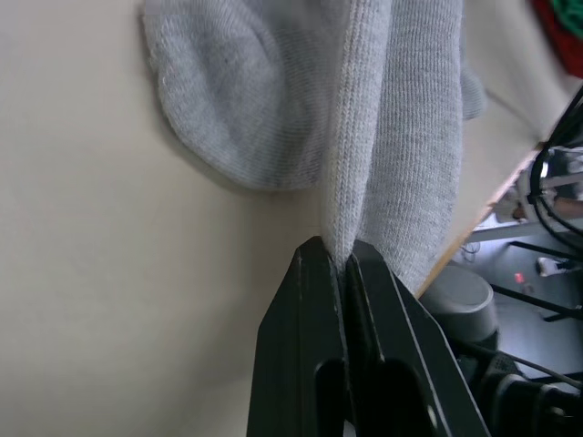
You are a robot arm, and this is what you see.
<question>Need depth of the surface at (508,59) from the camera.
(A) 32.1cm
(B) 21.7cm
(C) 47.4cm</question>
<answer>B</answer>
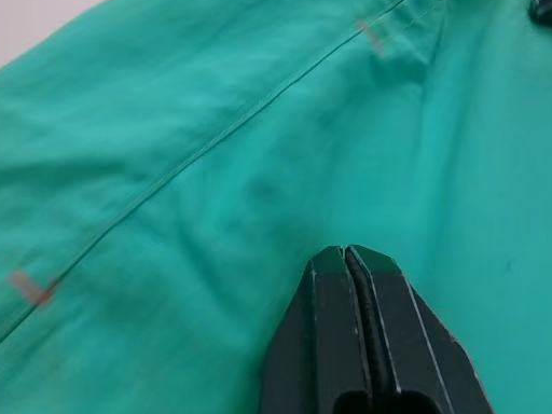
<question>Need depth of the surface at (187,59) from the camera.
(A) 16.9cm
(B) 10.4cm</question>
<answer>B</answer>
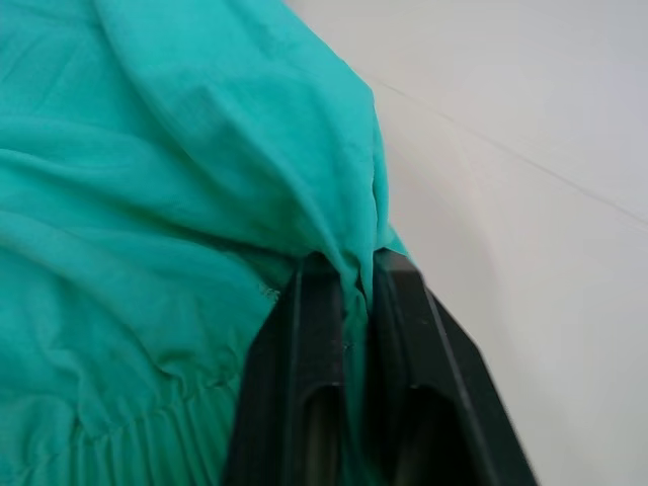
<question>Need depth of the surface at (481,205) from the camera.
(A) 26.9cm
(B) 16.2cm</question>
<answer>B</answer>
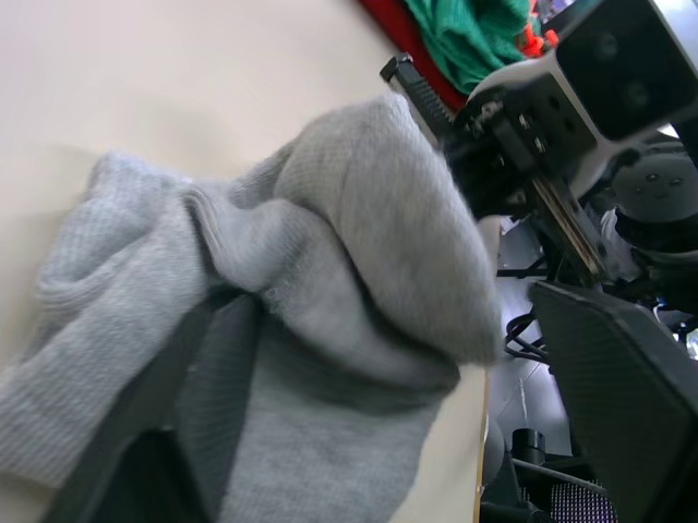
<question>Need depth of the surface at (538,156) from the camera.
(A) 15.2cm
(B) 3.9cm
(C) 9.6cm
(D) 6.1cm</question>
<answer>A</answer>
